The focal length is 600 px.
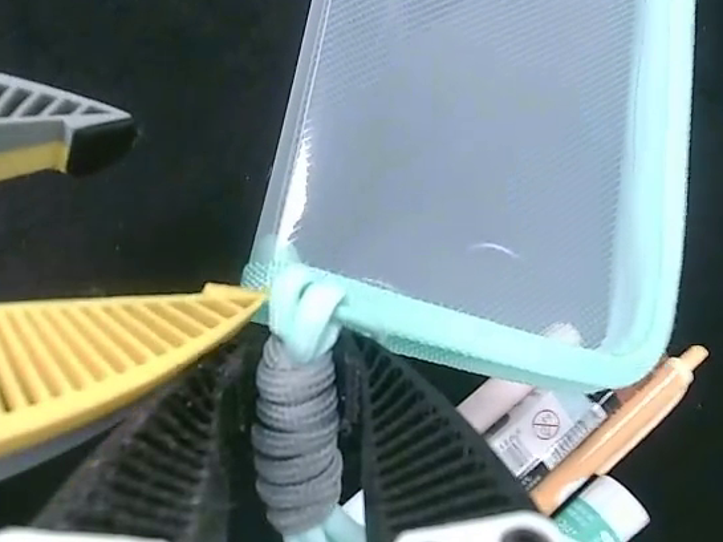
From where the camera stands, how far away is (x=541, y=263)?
0.209 m

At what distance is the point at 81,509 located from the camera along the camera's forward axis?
0.258 feet

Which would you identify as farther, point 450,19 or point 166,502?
point 450,19

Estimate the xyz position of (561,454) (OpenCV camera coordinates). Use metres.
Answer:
(0.069, 0.063, 0.211)

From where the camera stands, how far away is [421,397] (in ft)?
0.343

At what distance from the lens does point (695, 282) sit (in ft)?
0.772

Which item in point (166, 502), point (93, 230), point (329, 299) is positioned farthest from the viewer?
point (93, 230)

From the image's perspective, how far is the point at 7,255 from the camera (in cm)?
19.6

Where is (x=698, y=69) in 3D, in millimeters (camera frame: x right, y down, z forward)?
(132, -79, 241)

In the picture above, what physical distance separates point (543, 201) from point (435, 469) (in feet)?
0.501

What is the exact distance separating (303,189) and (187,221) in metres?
0.041

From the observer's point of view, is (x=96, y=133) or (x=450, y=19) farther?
(x=450, y=19)

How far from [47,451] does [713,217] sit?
0.239 meters

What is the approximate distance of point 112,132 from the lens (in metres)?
0.132

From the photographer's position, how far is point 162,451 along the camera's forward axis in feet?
0.297

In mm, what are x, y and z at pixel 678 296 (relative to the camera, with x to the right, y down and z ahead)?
(120, 10, 234)

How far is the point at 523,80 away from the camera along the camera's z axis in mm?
229

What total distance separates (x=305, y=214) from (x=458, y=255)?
0.054m

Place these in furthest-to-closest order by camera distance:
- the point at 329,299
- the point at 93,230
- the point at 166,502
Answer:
1. the point at 93,230
2. the point at 329,299
3. the point at 166,502

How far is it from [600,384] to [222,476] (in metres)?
0.127

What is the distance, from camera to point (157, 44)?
0.680 feet

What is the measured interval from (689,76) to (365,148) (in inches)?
4.81

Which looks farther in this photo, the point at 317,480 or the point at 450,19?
the point at 450,19
